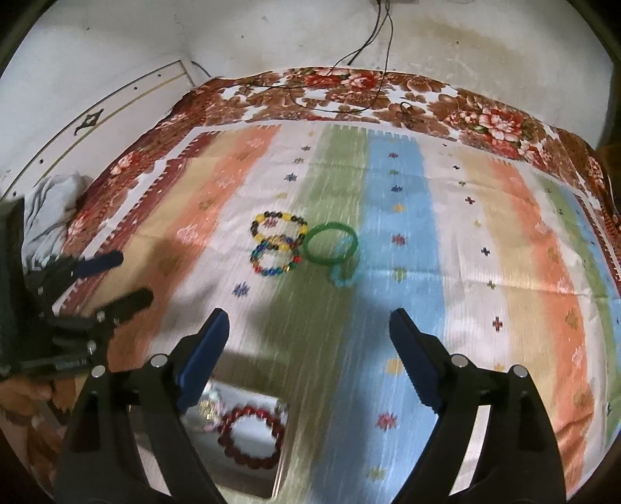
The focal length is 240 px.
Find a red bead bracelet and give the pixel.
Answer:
(251,433)

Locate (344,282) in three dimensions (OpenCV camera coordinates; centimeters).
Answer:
(4.1, 3.9, 28.8)

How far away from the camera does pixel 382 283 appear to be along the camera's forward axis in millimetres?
281

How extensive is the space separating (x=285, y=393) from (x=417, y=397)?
0.137m

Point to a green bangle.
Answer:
(331, 243)

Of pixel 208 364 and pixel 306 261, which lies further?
pixel 306 261

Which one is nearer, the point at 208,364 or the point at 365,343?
the point at 208,364

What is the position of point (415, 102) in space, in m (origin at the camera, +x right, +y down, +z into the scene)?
(0.347, -0.491, 0.623)

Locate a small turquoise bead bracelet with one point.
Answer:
(344, 274)

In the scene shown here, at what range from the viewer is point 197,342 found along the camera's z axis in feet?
0.273

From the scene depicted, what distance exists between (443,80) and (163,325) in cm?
110.4

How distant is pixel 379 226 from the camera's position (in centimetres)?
33.8

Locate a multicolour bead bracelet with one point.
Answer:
(274, 259)

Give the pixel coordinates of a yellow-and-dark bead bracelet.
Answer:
(278, 229)

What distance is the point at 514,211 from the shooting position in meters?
0.341

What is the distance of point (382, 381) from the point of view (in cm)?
20.9

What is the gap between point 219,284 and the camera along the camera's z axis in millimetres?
293

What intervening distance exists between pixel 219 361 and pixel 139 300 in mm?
126

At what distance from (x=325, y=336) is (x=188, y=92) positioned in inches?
45.96

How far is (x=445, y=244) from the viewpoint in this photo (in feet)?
1.009

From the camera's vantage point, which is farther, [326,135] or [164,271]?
[326,135]

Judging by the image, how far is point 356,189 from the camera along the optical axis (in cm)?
39.2

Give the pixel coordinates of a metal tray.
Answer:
(268, 489)
